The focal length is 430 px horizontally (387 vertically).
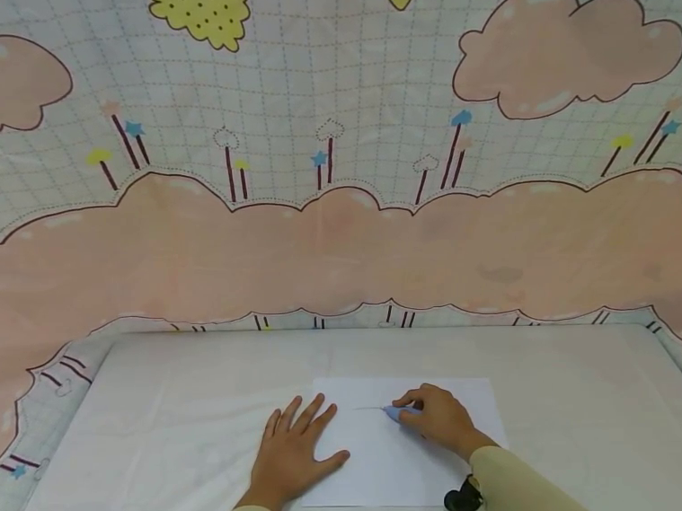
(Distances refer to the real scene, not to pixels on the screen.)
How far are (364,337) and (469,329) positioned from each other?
0.199 m

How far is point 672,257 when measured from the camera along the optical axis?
652 millimetres

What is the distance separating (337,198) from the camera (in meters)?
0.547

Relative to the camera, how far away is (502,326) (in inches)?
31.39

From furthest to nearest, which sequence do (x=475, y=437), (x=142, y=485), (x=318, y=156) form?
1. (x=142, y=485)
2. (x=475, y=437)
3. (x=318, y=156)

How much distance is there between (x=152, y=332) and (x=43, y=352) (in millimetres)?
186

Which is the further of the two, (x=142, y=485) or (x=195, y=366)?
(x=195, y=366)

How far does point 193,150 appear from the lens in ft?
1.641

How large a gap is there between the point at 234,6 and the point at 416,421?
582 mm

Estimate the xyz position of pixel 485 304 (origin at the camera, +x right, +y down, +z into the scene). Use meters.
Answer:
(0.258, 0.096, 0.751)

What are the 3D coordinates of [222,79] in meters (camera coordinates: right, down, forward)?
(-0.116, -0.192, 0.435)

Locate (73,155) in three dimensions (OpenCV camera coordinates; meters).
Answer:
(-0.277, -0.115, 0.464)

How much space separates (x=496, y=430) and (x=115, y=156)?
2.173 feet

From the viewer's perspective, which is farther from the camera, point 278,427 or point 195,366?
point 195,366

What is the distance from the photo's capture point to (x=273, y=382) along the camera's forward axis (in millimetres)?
724

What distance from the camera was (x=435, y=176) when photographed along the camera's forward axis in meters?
0.536

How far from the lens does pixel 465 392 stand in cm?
69.5

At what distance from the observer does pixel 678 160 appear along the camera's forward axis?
1.711ft

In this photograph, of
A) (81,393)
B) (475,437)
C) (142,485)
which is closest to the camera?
(475,437)

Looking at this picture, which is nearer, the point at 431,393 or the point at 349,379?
the point at 431,393

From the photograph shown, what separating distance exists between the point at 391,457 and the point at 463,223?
0.384m

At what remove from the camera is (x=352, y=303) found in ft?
2.444

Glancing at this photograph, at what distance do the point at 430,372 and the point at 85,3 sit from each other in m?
0.689
